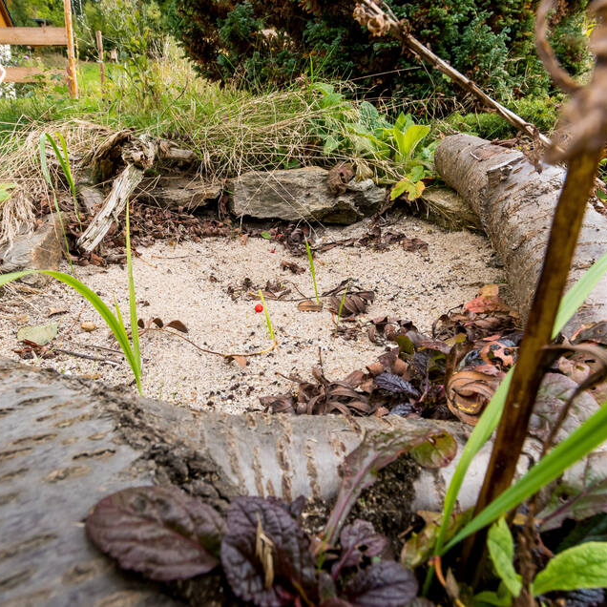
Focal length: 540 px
### depth of the wooden stake located at (101, 58)
Report lengths in feet. Answer in JSON.
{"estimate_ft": 13.0}

